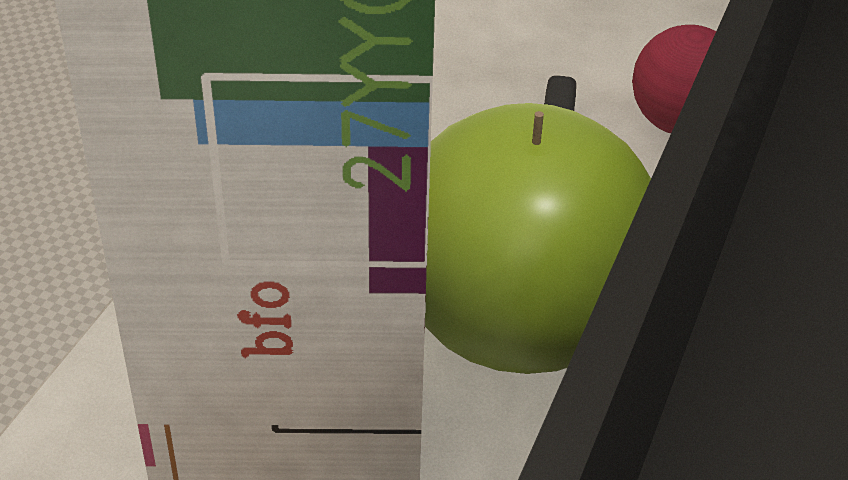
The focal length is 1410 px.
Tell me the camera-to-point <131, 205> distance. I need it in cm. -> 27.9
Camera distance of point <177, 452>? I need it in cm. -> 33.6
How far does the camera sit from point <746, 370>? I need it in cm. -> 43.3
